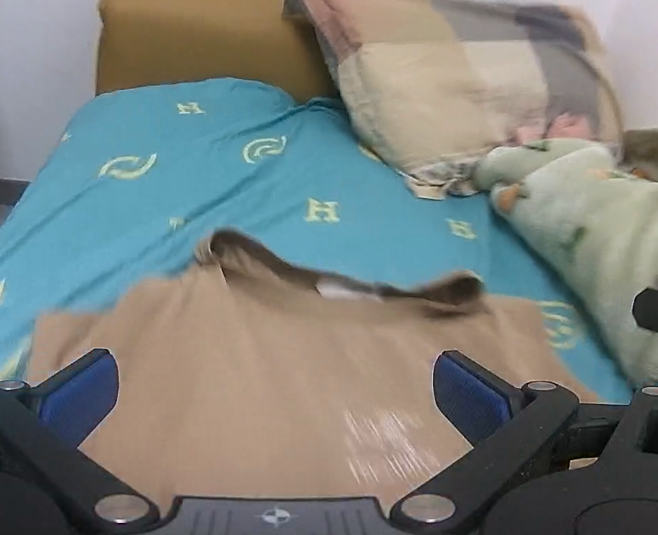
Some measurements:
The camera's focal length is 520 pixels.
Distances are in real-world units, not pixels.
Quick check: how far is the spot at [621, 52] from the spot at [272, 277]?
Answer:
Close to 110.6 cm.
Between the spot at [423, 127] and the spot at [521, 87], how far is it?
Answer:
They're about 21.4 cm apart.
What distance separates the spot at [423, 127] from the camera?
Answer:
Somewhere near 68.3 cm.
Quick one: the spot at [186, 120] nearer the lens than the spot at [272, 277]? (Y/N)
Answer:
N.
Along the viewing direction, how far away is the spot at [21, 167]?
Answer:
Somewhere near 97.8 cm.
